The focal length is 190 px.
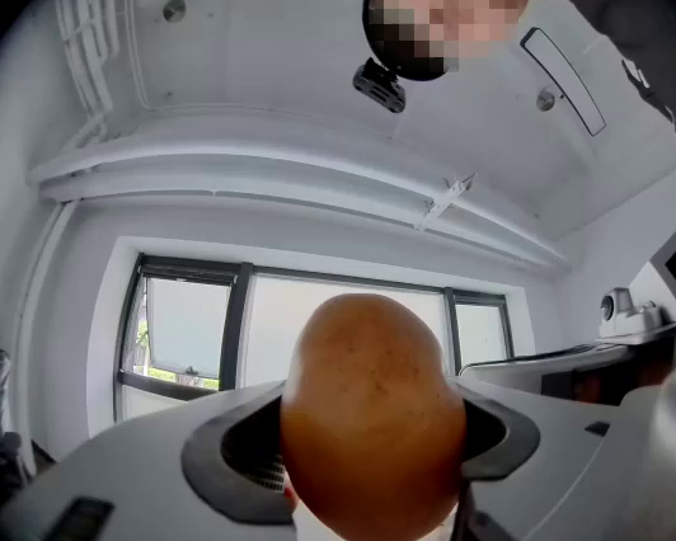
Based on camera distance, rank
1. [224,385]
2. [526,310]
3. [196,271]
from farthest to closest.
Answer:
[526,310], [196,271], [224,385]

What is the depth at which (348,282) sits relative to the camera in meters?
1.399

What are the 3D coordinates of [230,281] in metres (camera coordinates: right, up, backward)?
(-0.713, -0.063, -1.218)

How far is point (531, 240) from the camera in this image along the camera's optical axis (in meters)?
1.078

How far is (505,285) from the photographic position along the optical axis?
139.8 centimetres

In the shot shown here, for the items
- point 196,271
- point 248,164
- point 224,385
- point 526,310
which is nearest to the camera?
point 248,164

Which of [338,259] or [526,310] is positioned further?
[526,310]

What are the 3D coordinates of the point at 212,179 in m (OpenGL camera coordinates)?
(-0.617, 0.445, -0.838)

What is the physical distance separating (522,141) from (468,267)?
1168mm

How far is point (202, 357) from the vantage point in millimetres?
1155

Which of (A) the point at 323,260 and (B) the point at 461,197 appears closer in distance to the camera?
(B) the point at 461,197

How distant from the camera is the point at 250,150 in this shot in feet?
2.365

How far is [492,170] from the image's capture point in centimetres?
132.7

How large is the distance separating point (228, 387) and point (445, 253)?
173.5 cm

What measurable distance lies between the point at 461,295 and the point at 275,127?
2064 mm

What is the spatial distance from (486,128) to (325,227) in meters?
1.411

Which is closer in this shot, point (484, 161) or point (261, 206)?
point (261, 206)

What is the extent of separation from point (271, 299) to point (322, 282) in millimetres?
371

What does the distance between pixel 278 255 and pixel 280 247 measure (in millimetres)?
82

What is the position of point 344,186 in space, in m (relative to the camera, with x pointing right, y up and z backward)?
(0.028, 0.424, -0.930)

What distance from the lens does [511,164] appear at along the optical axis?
47.00 inches

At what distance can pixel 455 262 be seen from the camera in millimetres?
1330

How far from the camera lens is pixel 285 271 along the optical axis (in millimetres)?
1327
